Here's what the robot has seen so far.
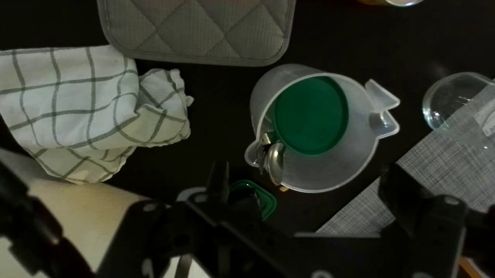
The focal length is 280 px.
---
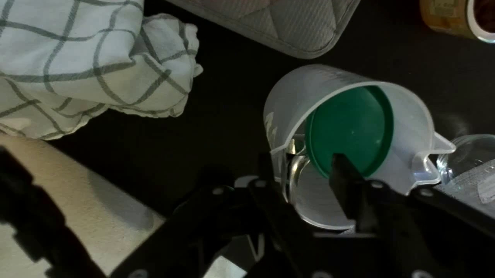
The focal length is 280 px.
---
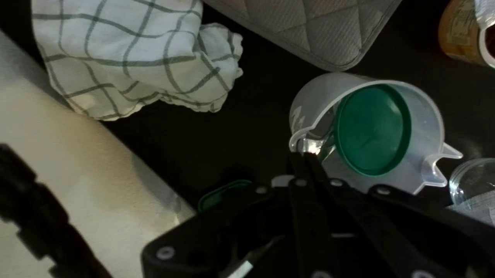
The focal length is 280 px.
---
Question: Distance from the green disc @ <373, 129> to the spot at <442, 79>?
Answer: roughly 6.8in

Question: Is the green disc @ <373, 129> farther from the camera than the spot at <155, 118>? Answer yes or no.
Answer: no

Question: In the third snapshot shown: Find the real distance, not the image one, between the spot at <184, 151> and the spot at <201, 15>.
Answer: Straight line: 6.6in.

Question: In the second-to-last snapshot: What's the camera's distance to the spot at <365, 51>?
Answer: 12.0in, roughly.

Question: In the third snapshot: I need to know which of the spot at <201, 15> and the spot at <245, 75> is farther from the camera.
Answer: The spot at <245, 75> is deeper.

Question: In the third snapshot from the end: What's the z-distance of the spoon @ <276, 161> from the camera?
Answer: 11.4in from the camera.

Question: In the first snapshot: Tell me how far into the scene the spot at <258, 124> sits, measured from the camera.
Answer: It's 10.5in away.

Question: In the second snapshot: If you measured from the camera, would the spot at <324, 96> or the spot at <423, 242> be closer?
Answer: Closer: the spot at <423, 242>

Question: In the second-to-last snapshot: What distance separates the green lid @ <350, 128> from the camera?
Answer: Looks like 9.4in.

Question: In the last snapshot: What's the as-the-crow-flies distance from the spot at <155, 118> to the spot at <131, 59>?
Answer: Roughly 4.7in.

